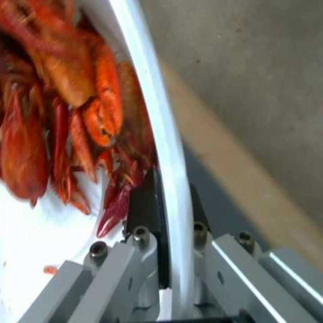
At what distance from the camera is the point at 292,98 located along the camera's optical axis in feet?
2.612

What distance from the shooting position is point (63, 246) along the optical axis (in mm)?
181

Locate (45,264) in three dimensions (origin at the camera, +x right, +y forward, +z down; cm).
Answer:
(-10.3, 18.5, 6.9)

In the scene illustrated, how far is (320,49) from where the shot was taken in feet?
2.454

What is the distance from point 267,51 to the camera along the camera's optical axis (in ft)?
2.570

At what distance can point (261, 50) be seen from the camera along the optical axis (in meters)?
0.790

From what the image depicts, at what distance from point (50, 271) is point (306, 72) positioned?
87.0 cm

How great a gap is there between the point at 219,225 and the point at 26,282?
19.7 centimetres

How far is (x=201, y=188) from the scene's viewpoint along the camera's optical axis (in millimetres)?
244

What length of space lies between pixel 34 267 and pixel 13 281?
2.1 centimetres

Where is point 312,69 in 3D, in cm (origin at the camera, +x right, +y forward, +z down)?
(49.2, 76.2, -22.5)

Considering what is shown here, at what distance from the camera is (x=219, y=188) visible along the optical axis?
0.238 metres

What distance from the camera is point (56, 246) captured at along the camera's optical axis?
7.19 inches
